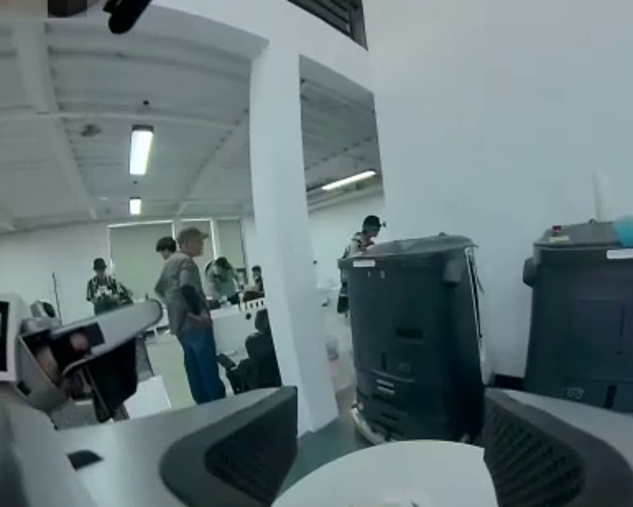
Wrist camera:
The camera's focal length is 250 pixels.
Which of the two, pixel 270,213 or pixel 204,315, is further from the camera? Pixel 204,315
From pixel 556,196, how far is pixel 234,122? ~3.01 m
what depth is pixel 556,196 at ~0.95 m
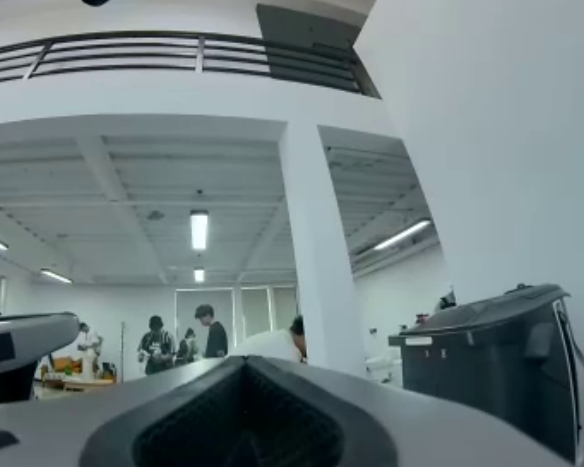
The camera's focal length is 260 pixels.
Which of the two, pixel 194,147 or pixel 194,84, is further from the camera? Pixel 194,147
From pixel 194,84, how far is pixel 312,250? ~1.35 m
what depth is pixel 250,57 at ~2.14 m
